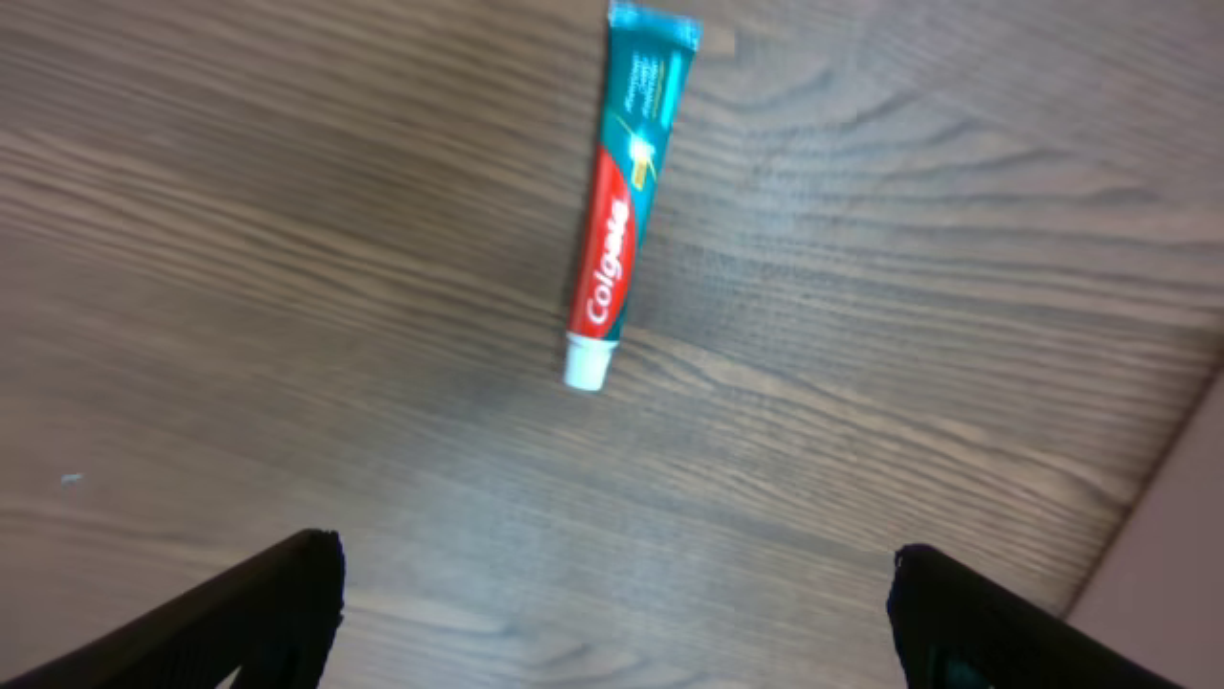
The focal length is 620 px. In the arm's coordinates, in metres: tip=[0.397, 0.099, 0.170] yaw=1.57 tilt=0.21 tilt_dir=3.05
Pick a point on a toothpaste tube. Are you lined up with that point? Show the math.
Toothpaste tube: pixel (653, 37)
Going straight down, the gripper lands at: (603, 334)
Error right in the picture ≈ 0.018 m
Error up in the picture ≈ 0.111 m
Picture right, in the arm's axes = (cos(yaw), sin(yaw)) = (cos(1.57), sin(1.57)) = (0.001, 1.000)
Picture up, in the arm's axes = (-sin(yaw), cos(yaw)) = (-1.000, 0.001)
Move = error right × picture right + error up × picture up = 0.018 × (0.001, 1.000) + 0.111 × (-1.000, 0.001) = (-0.111, 0.018) m
Goal = tip + move = (0.397, 0.099) + (-0.111, 0.018) = (0.286, 0.117) m
Distance to move = √((-0.111)² + 0.018²) = 0.112 m
Lined up (within 0.02 m)? 0.112 ≥ 0.02, so no
